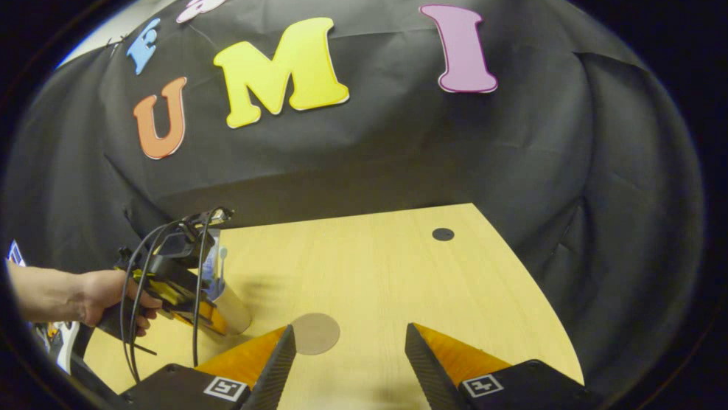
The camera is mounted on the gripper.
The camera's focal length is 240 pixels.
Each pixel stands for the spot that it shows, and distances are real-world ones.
Point (388, 382) and point (182, 176) sit about 33.5 in from each other.
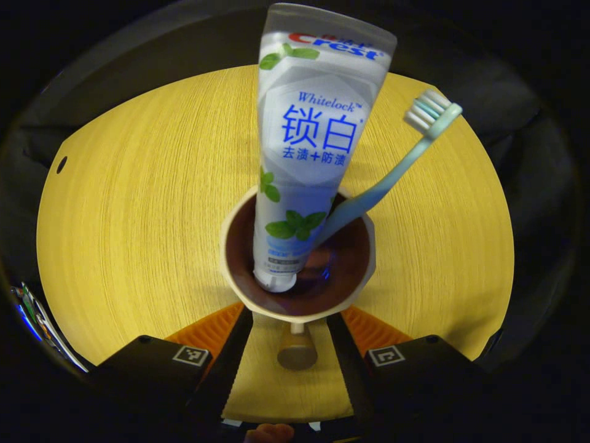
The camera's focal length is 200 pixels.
Point (413, 137) and point (391, 133) sit about 1.9 in from each other.
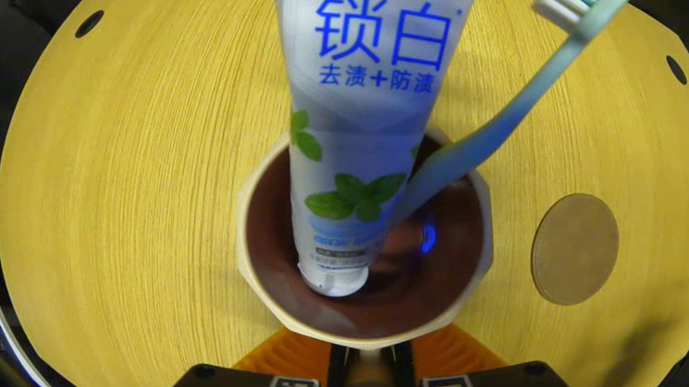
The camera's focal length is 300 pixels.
Point (217, 67) and point (535, 336) sit about 14.6 in from each other.
